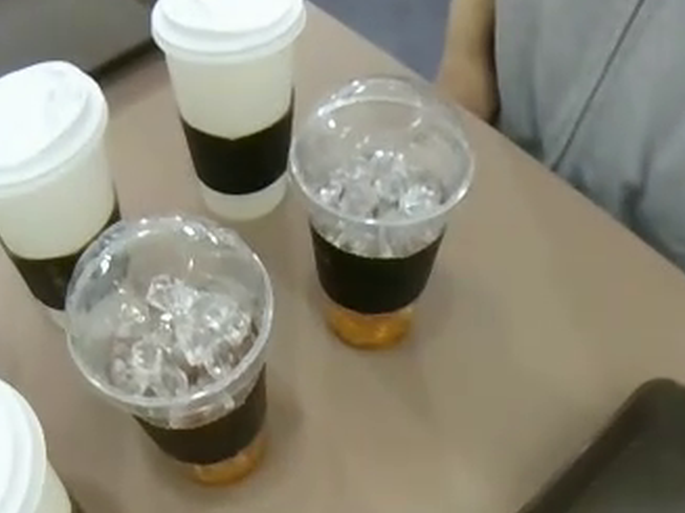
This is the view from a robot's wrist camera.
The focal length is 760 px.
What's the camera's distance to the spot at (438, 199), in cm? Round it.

The camera is 36 cm from the spot at (438, 199).

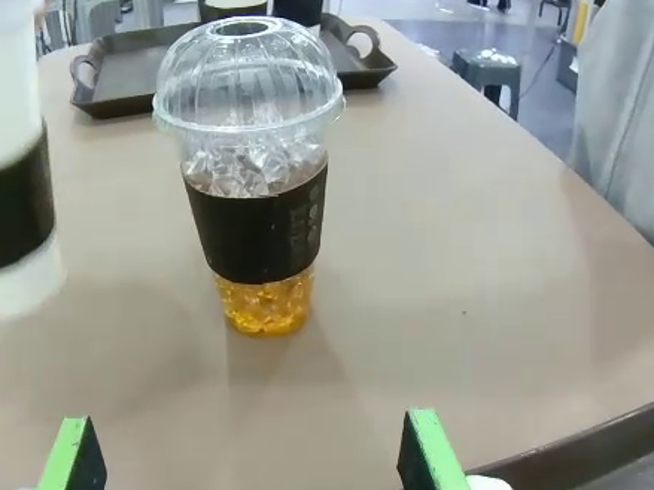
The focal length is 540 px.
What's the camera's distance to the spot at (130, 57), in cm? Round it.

The camera is 73 cm from the spot at (130, 57).

